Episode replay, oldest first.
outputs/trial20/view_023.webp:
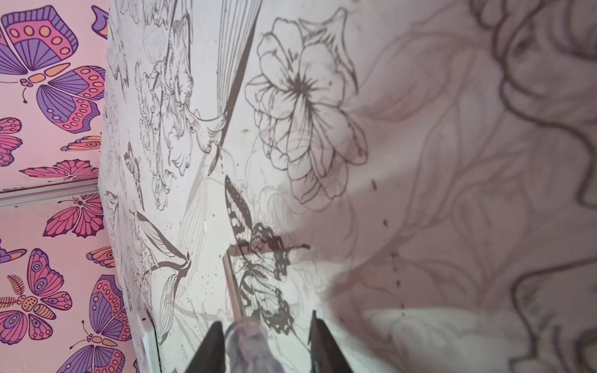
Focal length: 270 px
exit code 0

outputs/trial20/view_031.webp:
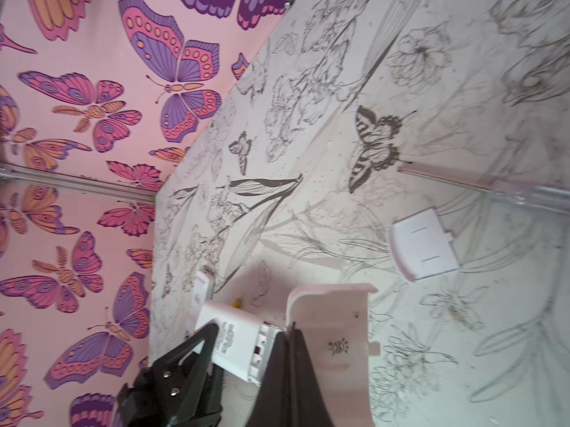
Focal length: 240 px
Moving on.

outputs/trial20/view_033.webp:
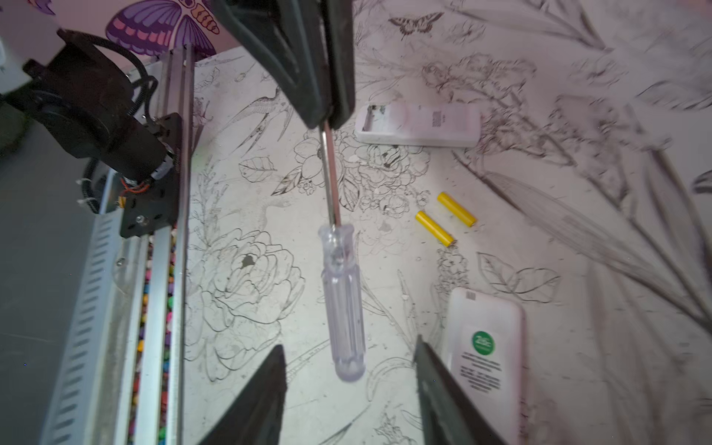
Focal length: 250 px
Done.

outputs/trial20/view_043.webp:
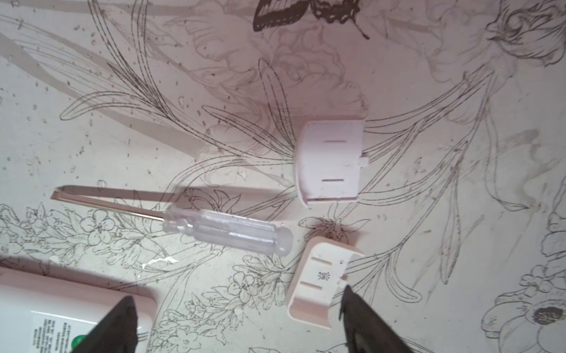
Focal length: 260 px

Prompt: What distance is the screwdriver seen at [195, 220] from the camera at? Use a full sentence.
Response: The distance from the camera to the screwdriver seen at [195, 220] is 17 cm.

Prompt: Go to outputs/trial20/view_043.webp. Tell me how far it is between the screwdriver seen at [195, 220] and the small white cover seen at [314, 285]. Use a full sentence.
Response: The small white cover seen at [314, 285] lies at a distance from the screwdriver seen at [195, 220] of about 9 cm.

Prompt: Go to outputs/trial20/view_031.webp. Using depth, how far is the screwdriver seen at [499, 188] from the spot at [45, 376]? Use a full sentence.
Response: The distance of the screwdriver seen at [499, 188] from the spot at [45, 376] is about 91 cm.

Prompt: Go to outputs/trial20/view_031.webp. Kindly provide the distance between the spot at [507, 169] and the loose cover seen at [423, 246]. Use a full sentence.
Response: A string stretched from the spot at [507, 169] to the loose cover seen at [423, 246] would measure 8 cm.

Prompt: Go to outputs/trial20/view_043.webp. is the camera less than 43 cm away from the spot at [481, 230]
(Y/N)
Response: Y

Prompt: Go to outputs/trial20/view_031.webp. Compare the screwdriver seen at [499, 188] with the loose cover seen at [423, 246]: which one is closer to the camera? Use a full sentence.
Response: Comparing the screwdriver seen at [499, 188] with the loose cover seen at [423, 246], the nearer to the camera is the screwdriver.

